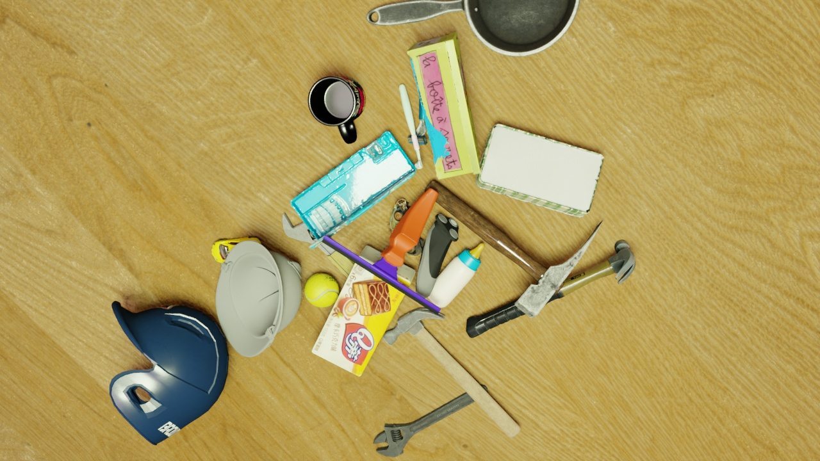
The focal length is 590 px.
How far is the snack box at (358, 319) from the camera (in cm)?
111.8
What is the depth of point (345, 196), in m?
0.991
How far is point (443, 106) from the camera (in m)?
0.943
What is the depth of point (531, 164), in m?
1.006
